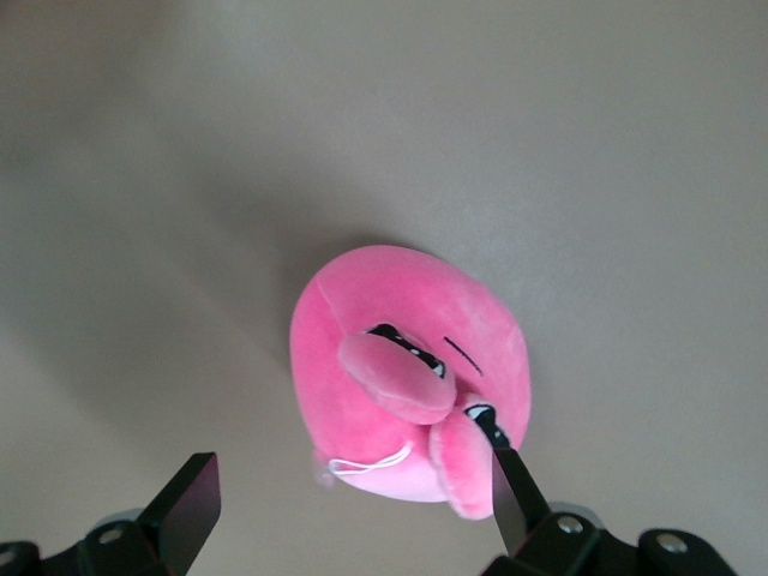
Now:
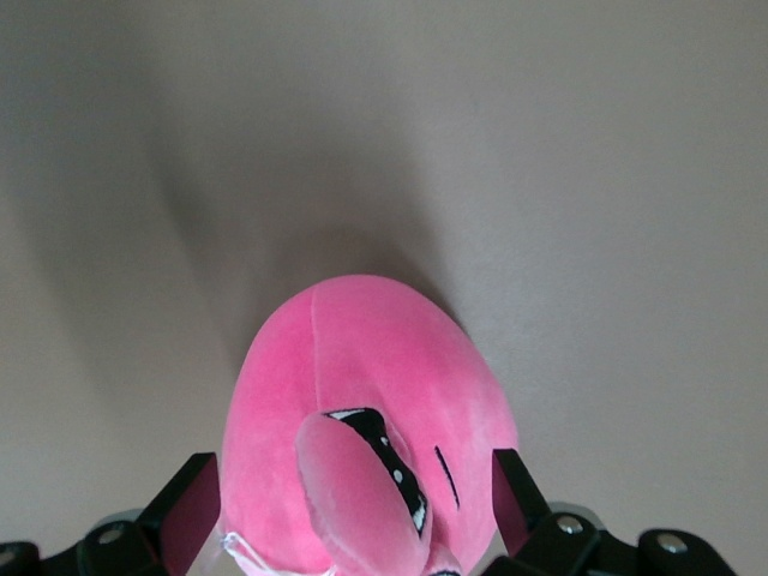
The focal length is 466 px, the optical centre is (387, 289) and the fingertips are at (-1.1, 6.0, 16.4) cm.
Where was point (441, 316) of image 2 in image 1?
[416, 253]
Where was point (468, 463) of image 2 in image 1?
[475, 341]
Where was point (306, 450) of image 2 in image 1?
[346, 357]
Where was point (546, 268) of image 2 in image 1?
[484, 186]
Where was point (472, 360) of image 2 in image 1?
[450, 272]
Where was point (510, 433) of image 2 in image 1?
[504, 313]
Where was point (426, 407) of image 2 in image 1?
[425, 313]
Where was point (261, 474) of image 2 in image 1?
[332, 407]
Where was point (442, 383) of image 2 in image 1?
[430, 293]
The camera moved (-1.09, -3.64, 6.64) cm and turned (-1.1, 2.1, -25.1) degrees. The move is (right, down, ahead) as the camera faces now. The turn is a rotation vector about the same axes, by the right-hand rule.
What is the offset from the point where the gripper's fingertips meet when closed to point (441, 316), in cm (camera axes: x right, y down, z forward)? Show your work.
In image 1: (416, 253)
Lens distortion: small
Corrected for the turn = (416, 253) rotated by (1.1, -2.1, 25.1) degrees = (414, 256)
Disparity in y = 256 - 316 = -60 px
Pixels from centre = 256 - 289 = -33 px
Depth = (focal length * move down - pixels from centre * move ahead) / disparity = (466 * (-3.64) - (-33) * 6.64) / (-60) = (-1696.24 - (-219.12)) / (-60) = -1477.12 / (-60) = 24.6 cm
Right of the camera = (x - centre x) * depth / focal length = (441 - 387) * 24.6 / 466 = 2.9 cm
Down from the camera = (y - centre y) * depth / focal length = (316 - 289) * 24.6 / 466 = 1.4 cm
Offset = (right, down, depth) - fingertips = (2.9, 1.4, 24.6) - (-1.1, 6.0, 16.4) = (4.0, -4.6, 8.2) cm
Would closing now pinch that exact spot? no
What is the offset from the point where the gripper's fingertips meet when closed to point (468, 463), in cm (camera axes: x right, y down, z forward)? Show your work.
In image 1: (475, 341)
Lens distortion: small
Corrected for the turn = (475, 341) rotated by (1.1, -2.1, 25.1) degrees = (430, 360)
Disparity in y = 360 - 463 = -103 px
Pixels from centre = 360 - 289 = 71 px
Depth = (focal length * move down - pixels from centre * move ahead) / disparity = (466 * (-3.64) - 71 * 6.64) / (-103) = (-1696.24 - 471.44) / (-103) = -2167.68 / (-103) = 21.0 cm
Right of the camera = (x - centre x) * depth / focal length = (468 - 387) * 21.0 / 466 = 3.7 cm
Down from the camera = (y - centre y) * depth / focal length = (463 - 289) * 21.0 / 466 = 7.8 cm
Offset = (right, down, depth) - fingertips = (3.7, 7.8, 21.0) - (-1.1, 6.0, 16.4) = (4.8, 1.8, 4.6) cm
Would closing now pinch that exact spot? no
